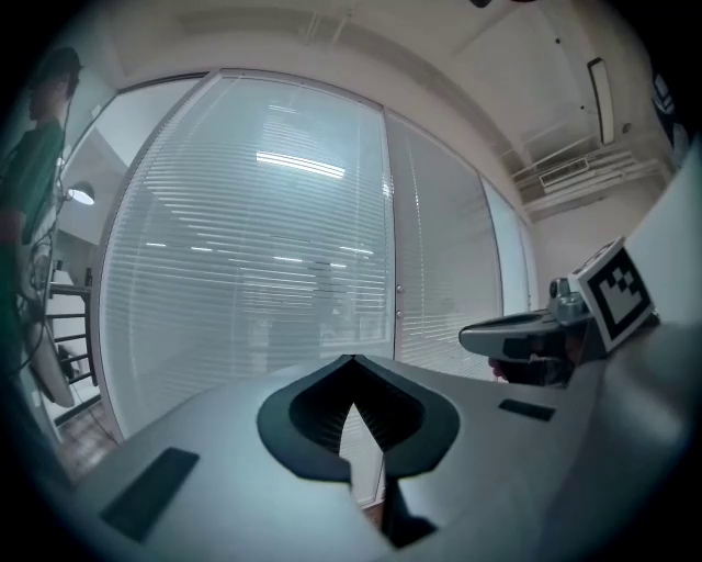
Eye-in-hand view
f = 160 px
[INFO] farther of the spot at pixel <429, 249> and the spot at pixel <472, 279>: The spot at pixel <472, 279>.
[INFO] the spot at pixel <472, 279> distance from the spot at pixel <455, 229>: 29.1cm.
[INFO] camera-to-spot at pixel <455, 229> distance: 80.8cm.
